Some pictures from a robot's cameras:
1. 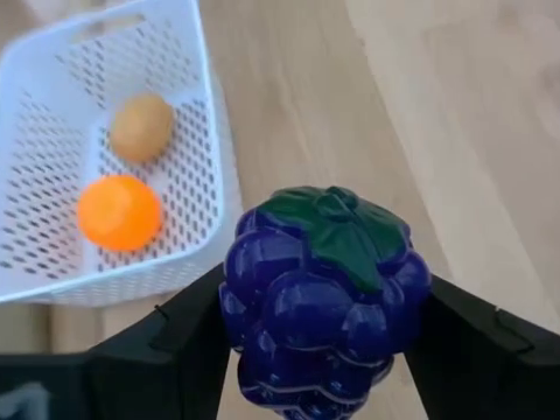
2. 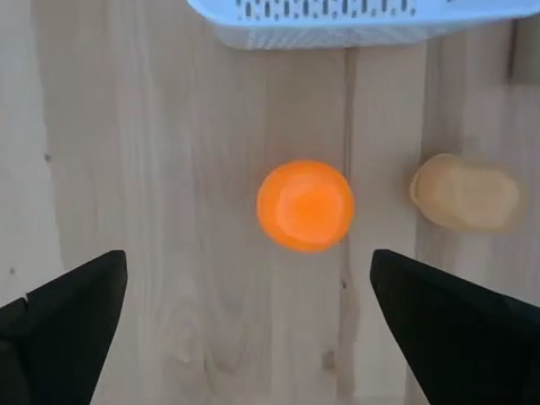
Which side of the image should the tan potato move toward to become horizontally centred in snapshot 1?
Right.
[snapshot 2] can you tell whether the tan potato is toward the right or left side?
Right.
